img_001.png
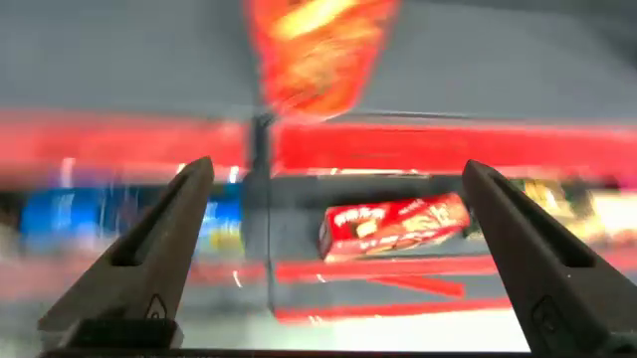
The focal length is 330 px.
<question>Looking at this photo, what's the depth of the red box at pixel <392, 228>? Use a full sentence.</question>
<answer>The depth of the red box at pixel <392, 228> is 50.6 cm.</answer>
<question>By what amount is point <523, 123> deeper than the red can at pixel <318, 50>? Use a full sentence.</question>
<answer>Point <523, 123> is more remote from the camera than the red can at pixel <318, 50> by 6.7 cm.</answer>
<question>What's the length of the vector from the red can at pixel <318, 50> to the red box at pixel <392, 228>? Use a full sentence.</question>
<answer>The actual distance between the red can at pixel <318, 50> and the red box at pixel <392, 228> is close to 37.8 cm.</answer>
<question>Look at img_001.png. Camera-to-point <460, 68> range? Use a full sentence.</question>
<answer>Looking through the camera, point <460, 68> is about 26.4 cm away.</answer>
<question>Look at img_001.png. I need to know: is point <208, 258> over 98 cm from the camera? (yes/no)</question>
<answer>No</answer>
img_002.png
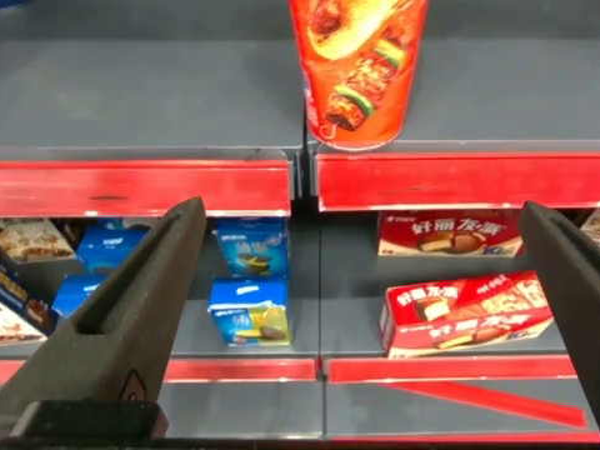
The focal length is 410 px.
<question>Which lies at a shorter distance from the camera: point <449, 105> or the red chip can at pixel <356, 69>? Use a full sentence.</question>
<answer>Point <449, 105> and the red chip can at pixel <356, 69> differ in depth, and the closer of them is the red chip can at pixel <356, 69>.</answer>
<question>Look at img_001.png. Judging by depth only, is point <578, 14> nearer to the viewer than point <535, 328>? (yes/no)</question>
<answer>No</answer>
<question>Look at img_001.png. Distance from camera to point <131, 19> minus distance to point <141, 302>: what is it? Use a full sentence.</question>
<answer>Relative to the camera, point <131, 19> is deeper than point <141, 302> by 18.5 cm.</answer>
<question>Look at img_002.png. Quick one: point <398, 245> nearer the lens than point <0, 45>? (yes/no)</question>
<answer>No</answer>
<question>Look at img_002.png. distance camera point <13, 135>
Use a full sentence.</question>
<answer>The range from the camera to point <13, 135> is 30.1 cm.</answer>
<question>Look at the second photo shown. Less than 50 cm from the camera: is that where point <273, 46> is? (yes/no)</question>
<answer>Yes</answer>
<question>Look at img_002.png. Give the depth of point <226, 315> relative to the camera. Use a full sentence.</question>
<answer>The camera's distance to point <226, 315> comes out to 52.5 cm.</answer>
